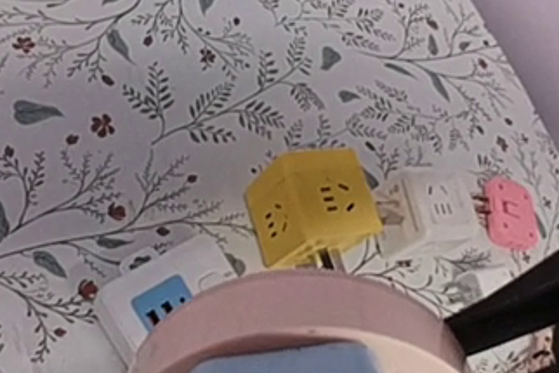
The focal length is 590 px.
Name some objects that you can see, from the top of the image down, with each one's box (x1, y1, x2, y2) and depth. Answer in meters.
1. yellow block: [245, 149, 382, 269]; 0.350 m
2. white block: [375, 168, 484, 258]; 0.401 m
3. pink block: [484, 177, 540, 252]; 0.515 m
4. white block: [95, 236, 234, 366]; 0.299 m

